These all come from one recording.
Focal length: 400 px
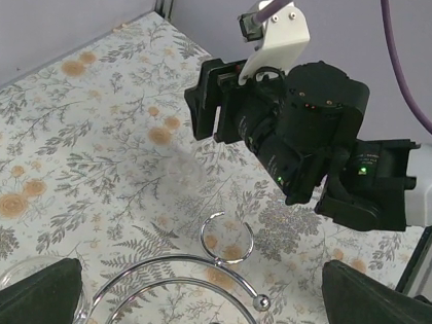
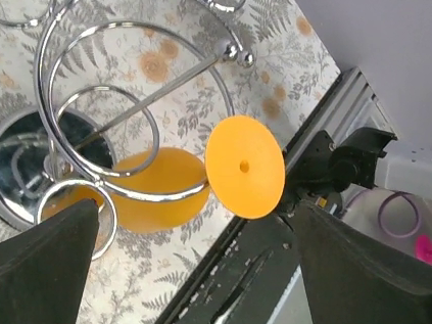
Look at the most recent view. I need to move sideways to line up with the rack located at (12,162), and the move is 19.3 centimetres to the left.
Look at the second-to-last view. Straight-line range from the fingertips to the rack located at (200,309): 42.9 centimetres.
